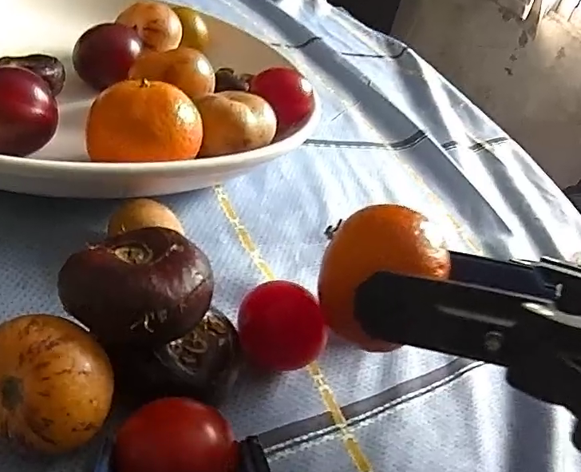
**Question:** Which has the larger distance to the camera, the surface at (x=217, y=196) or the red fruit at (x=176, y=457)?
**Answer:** the surface at (x=217, y=196)

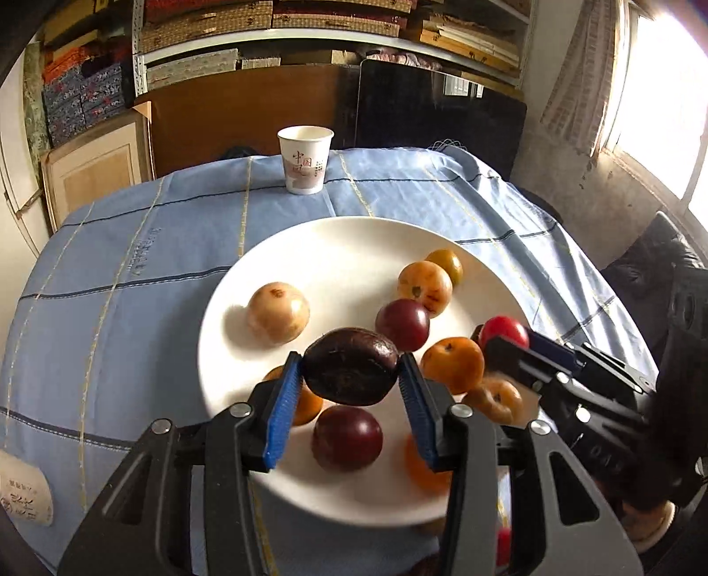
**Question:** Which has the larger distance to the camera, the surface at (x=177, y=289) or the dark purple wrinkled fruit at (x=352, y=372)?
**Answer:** the surface at (x=177, y=289)

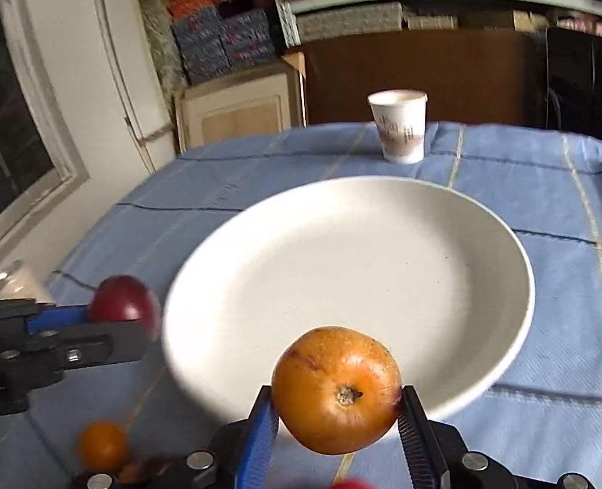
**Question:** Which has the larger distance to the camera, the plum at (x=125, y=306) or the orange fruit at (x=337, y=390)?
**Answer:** the plum

